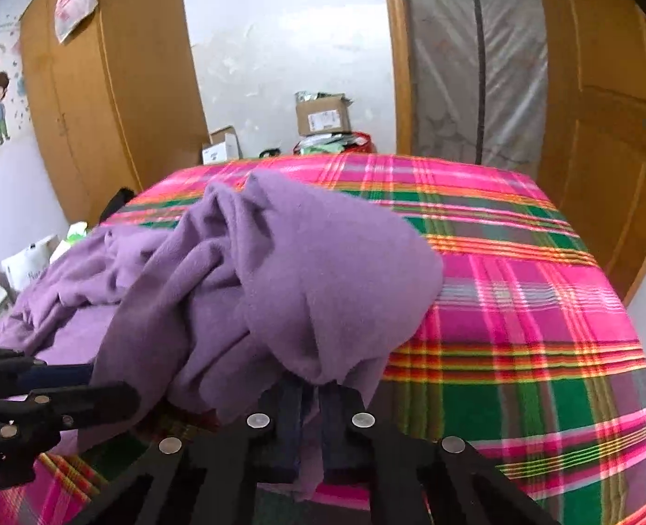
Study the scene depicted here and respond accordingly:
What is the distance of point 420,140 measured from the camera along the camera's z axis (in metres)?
1.356

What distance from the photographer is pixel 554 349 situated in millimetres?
145

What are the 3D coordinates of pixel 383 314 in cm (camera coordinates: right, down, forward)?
(2.3, 1.9, 10.4)

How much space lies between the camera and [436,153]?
1377mm

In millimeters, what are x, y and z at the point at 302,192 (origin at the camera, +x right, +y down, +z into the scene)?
(-9, -31, 124)

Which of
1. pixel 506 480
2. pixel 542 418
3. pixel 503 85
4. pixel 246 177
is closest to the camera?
pixel 506 480

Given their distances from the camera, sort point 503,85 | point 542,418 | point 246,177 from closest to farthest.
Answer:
point 542,418 → point 246,177 → point 503,85

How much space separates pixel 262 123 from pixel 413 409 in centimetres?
137.9

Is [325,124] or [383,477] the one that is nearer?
[383,477]

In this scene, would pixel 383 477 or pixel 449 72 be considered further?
pixel 449 72

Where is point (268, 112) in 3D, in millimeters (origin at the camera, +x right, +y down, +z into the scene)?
(-246, -711, 1202)

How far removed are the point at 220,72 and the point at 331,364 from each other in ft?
4.867

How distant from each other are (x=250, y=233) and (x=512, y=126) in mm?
1637

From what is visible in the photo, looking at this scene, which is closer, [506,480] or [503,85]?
[506,480]

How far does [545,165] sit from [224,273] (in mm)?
1664

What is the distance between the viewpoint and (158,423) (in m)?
0.129

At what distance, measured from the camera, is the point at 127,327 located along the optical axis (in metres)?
0.106

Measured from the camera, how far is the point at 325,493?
102mm

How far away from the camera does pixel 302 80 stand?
1080 mm

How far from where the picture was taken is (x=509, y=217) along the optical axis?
0.952 feet

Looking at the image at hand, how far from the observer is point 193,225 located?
0.136 meters

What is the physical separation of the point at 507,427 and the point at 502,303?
0.326ft

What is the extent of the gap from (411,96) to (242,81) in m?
0.761
